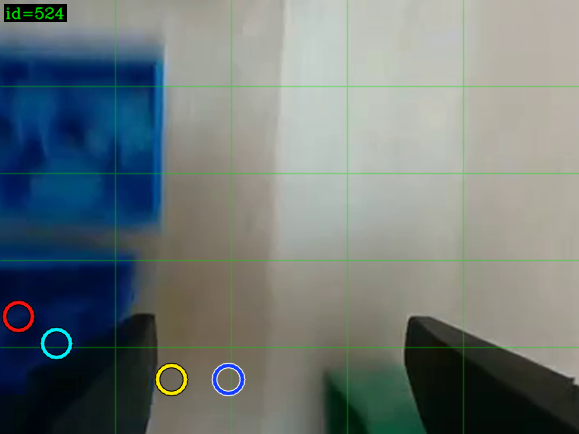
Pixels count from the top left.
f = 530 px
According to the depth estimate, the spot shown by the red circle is 3 inches from the camera.
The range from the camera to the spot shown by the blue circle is 5 inches.
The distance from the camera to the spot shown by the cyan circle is 4 inches.
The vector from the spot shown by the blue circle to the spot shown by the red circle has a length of 2 inches.
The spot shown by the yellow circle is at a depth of 5 inches.
